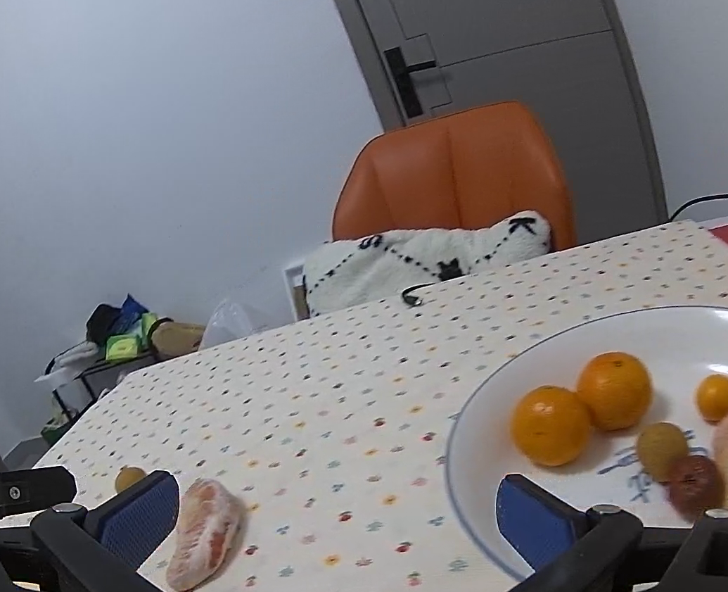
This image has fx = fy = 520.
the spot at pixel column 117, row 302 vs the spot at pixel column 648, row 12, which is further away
spot at pixel column 117, row 302
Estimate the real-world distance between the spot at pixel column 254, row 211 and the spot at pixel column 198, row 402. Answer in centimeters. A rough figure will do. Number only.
139
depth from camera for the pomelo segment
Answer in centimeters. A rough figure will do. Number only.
26
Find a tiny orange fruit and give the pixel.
column 716, row 395
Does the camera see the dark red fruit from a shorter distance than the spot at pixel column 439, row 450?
Yep.
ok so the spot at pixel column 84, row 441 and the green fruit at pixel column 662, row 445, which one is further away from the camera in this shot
spot at pixel column 84, row 441
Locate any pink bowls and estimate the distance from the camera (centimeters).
Pink bowls not found.
